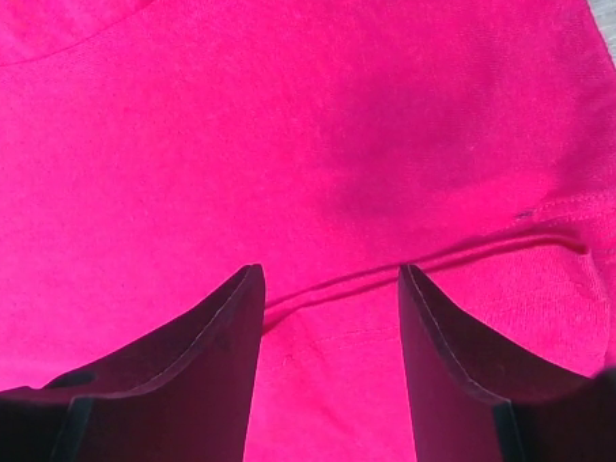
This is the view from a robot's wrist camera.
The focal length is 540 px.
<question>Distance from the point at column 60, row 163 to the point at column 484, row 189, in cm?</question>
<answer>15.2 cm</answer>
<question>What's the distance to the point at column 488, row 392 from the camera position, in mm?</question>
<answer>63 mm</answer>
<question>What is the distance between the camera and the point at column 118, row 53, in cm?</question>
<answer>17.3 cm</answer>
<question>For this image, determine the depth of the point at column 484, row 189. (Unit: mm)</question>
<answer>171 mm</answer>
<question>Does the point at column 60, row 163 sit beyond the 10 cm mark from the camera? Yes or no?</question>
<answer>Yes</answer>
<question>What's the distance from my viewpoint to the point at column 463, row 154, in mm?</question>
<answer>167 mm</answer>
